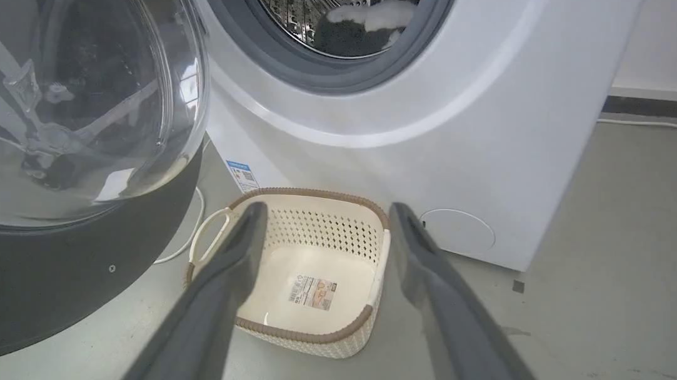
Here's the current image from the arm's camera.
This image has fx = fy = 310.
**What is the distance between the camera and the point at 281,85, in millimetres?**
468 mm

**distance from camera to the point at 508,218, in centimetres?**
43.0 cm

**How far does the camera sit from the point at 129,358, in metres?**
0.531 m

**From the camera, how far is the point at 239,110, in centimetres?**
52.9 cm

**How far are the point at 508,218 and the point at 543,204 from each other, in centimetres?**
5.1 cm

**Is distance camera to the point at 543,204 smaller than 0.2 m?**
No

